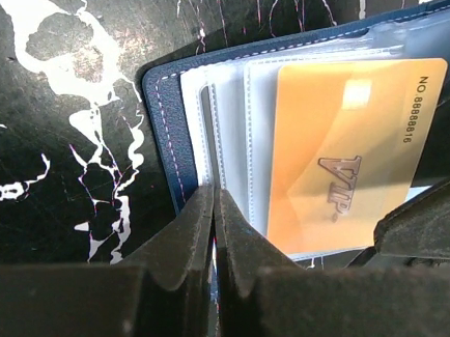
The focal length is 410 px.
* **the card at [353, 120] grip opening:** 5.4 cm
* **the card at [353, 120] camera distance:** 13.7 cm
